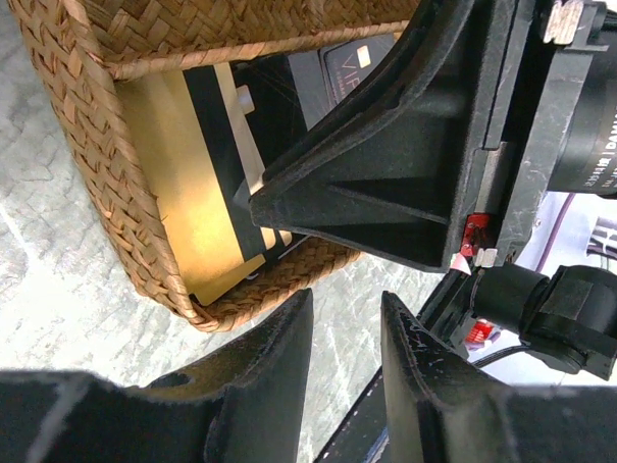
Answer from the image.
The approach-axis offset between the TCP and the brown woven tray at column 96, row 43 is 4.2 centimetres.
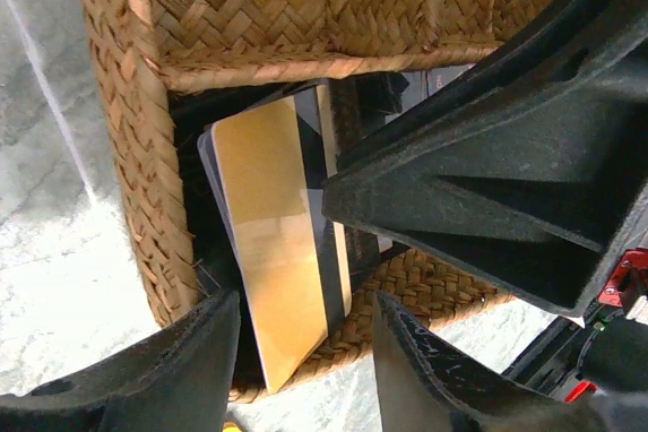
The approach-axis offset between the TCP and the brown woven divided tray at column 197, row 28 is 7.7 centimetres.
